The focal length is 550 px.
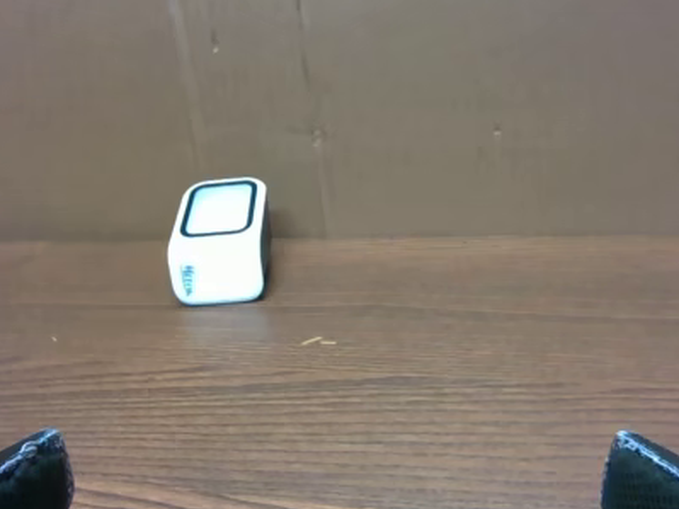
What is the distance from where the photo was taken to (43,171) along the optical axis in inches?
28.14

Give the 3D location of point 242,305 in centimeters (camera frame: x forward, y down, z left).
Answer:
(53.2, 4.9, 9.4)

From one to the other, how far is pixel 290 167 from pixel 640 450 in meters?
0.573

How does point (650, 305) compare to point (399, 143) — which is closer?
point (650, 305)

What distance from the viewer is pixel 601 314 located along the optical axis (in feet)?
1.509

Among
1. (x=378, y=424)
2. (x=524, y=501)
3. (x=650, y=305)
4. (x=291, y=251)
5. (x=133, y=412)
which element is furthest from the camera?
(x=291, y=251)

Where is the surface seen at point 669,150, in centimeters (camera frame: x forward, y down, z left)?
(53.5, -10.1, -32.0)

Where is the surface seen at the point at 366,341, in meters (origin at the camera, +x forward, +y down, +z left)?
(0.457, 0.072, -0.022)

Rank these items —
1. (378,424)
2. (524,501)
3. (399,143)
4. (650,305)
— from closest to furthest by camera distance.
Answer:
(524,501) < (378,424) < (650,305) < (399,143)

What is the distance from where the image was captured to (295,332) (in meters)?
0.478

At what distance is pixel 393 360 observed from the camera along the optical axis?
43.1 cm

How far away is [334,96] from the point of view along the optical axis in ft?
1.922

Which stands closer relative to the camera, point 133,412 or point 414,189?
point 133,412

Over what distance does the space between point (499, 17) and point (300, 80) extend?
0.678 ft

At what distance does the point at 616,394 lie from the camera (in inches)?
14.60

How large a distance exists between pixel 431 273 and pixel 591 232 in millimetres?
185

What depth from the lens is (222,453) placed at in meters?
0.356

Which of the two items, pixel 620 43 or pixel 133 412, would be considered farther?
pixel 620 43

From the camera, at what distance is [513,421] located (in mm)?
357

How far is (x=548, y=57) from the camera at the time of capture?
52.3 centimetres

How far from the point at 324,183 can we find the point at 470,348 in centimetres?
27.8

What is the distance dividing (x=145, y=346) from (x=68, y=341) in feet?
0.268

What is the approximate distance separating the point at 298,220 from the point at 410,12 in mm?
259
